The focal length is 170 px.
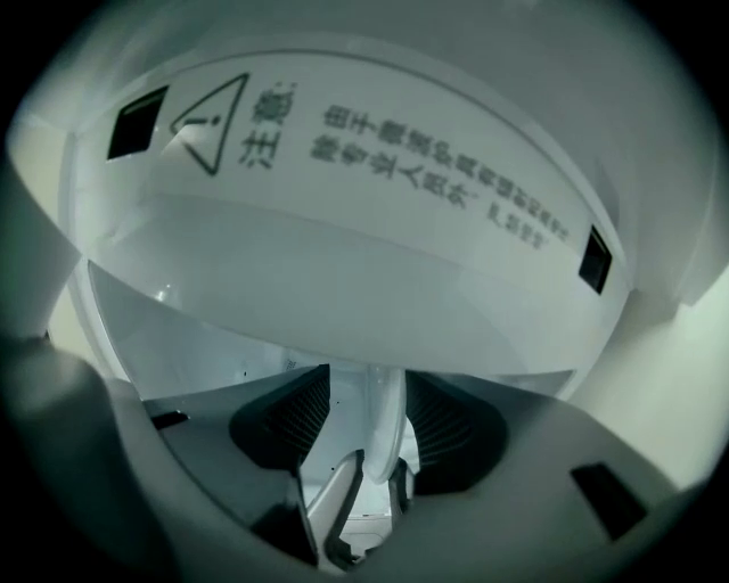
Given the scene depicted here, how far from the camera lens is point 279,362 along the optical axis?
298mm

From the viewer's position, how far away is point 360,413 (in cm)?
28.2

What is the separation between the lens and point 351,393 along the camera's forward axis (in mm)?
321

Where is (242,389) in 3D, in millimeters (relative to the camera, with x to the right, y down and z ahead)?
(-50, 41, 53)

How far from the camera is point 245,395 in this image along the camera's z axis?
1.99 inches

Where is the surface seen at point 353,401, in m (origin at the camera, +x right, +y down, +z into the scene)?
(-0.027, 0.227, 0.306)

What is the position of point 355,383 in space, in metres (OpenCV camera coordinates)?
(-0.024, 0.205, 0.341)

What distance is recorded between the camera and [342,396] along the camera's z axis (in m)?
0.313

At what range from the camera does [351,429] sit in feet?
0.820

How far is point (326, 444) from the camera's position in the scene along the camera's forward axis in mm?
216

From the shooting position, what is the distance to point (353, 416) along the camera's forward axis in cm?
27.7

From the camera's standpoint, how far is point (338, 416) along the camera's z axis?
0.897 feet
